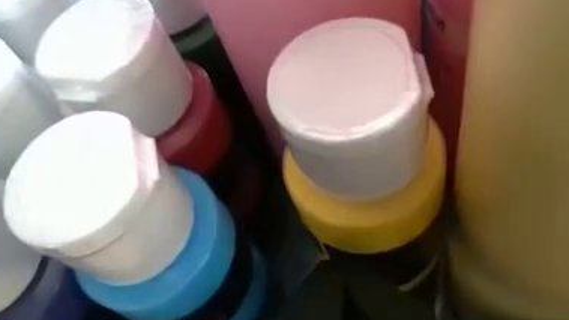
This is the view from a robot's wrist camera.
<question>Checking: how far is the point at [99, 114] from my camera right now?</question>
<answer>roughly 9 cm</answer>
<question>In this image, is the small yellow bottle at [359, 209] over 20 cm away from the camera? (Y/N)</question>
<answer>N</answer>
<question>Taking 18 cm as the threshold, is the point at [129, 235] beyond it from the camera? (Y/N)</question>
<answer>N</answer>
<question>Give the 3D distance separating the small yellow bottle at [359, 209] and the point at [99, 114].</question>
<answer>roughly 5 cm</answer>
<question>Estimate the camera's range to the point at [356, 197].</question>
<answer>roughly 9 cm</answer>
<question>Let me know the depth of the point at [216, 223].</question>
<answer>roughly 10 cm</answer>
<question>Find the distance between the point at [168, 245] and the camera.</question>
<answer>roughly 9 cm</answer>
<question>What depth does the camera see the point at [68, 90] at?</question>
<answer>roughly 10 cm</answer>
